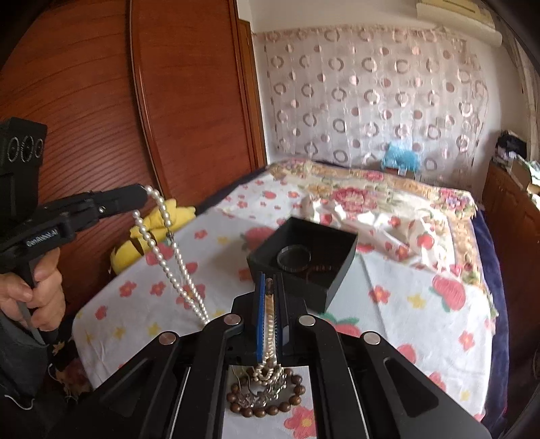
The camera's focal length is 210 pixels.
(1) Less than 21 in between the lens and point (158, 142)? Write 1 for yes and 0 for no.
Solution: 0
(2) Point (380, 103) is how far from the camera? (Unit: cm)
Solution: Maybe 145.3 cm.
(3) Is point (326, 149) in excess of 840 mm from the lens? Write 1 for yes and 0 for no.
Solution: 1
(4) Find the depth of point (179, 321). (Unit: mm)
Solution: Looks like 277 mm.
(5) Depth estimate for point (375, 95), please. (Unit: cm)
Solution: Close to 142.8 cm.
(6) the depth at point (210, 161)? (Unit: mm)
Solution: Roughly 1107 mm from the viewpoint.
